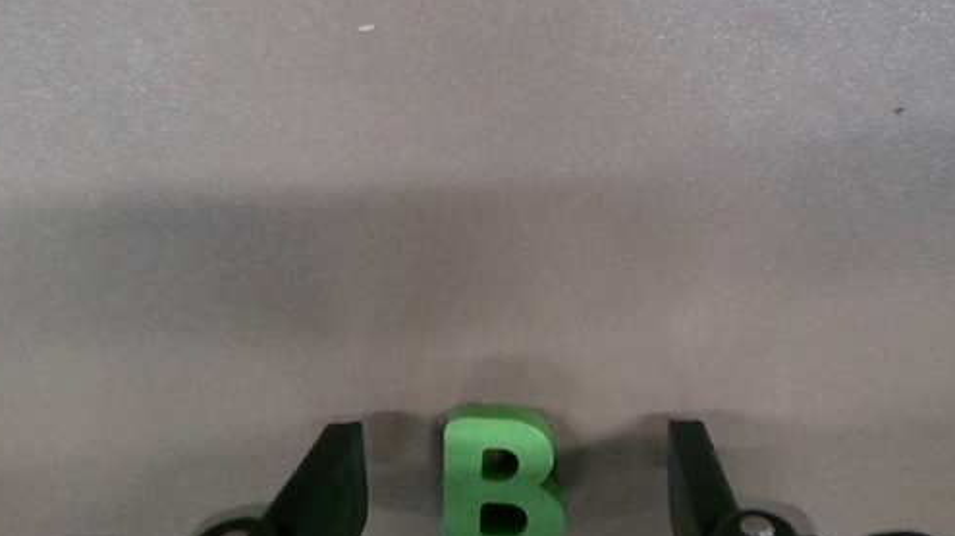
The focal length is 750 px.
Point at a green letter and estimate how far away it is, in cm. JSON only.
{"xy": [502, 490], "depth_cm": 15.1}
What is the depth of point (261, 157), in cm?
15.4
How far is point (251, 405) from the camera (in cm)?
15.8
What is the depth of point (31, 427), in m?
0.16
